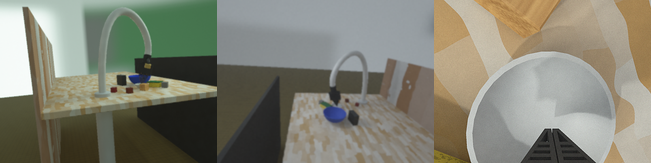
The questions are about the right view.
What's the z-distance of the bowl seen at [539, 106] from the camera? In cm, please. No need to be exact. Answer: 13 centimeters.
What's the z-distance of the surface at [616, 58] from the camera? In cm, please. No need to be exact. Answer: 15 centimeters.
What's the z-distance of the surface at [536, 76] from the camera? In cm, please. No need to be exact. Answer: 12 centimeters.
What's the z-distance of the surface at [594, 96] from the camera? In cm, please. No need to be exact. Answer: 13 centimeters.
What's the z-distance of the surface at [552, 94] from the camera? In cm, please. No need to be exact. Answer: 13 centimeters.
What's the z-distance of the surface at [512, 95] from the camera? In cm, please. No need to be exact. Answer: 12 centimeters.
